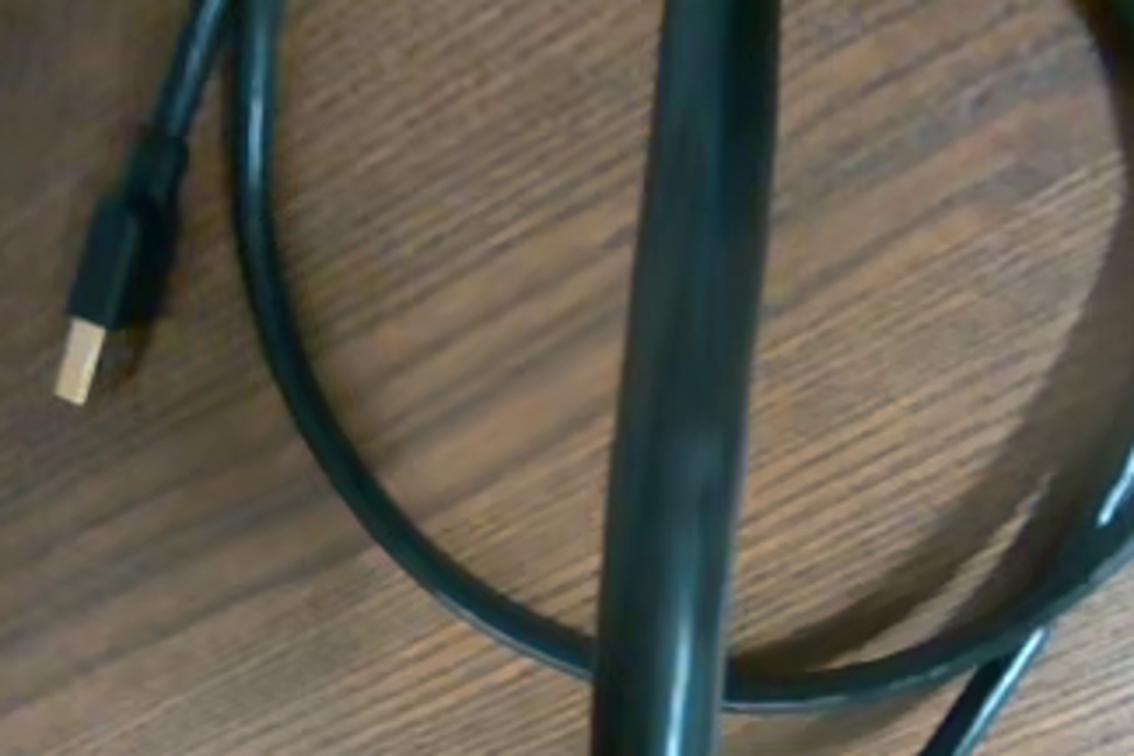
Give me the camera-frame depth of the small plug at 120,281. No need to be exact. about 16 cm
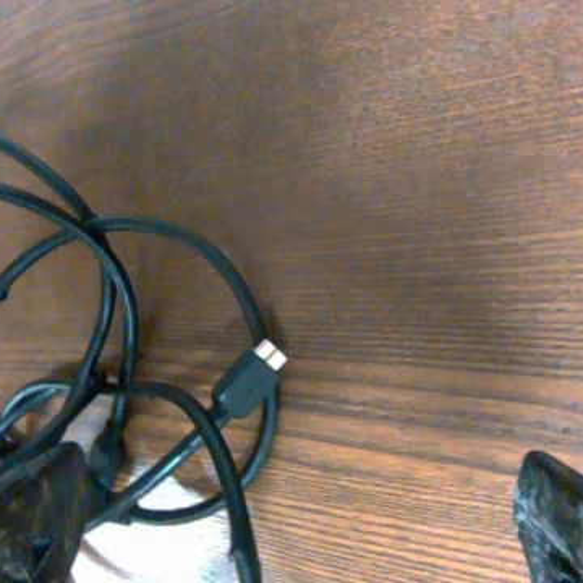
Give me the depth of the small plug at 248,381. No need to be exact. about 18 cm
